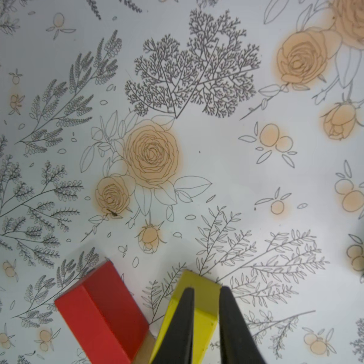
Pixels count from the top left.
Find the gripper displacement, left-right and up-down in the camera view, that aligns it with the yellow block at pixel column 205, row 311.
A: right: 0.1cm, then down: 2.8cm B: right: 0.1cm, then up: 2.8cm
A
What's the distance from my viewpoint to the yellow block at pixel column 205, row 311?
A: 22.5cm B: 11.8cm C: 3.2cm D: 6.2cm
B
